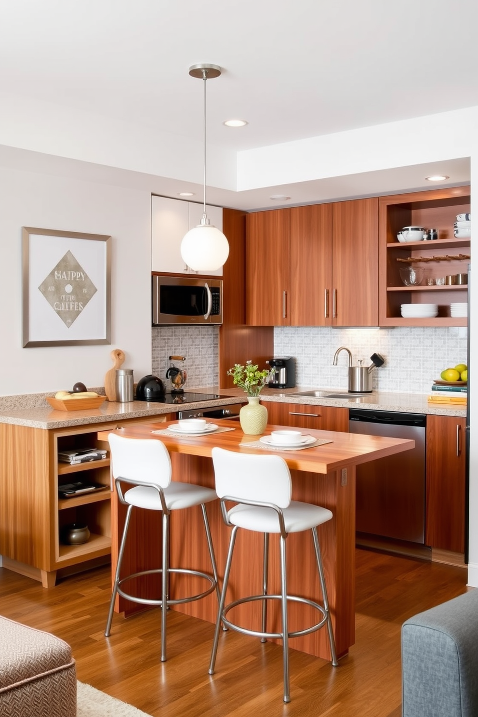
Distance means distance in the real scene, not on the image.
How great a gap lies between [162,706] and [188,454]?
42.1 inches

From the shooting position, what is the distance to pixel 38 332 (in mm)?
4254

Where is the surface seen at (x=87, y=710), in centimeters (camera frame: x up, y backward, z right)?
(-130, -254, -56)

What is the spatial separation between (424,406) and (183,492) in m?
1.88

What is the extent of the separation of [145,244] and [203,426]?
1985 millimetres

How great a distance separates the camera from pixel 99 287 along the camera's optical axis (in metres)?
4.61

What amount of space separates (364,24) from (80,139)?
180cm

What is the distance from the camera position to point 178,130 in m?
4.32

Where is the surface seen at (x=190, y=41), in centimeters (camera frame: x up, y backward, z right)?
(136, -295, -21)

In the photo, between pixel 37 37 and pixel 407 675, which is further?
pixel 37 37

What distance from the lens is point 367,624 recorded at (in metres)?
3.33

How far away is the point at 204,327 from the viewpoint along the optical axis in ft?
18.4

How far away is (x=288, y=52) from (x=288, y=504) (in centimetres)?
198

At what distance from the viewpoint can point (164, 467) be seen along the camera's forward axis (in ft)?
9.74

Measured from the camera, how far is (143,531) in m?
3.48

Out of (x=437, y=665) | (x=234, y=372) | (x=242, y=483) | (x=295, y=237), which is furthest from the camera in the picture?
(x=295, y=237)

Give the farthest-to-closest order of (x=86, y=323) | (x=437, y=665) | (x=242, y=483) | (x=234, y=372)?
(x=86, y=323) > (x=234, y=372) > (x=242, y=483) > (x=437, y=665)

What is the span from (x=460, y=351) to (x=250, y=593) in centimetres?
253

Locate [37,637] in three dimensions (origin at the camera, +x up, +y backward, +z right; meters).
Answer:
(-0.79, -1.94, -0.57)

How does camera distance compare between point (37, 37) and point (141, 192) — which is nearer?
point (37, 37)

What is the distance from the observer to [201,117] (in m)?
4.01

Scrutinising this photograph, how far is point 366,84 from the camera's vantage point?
344cm

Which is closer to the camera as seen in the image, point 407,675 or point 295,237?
point 407,675
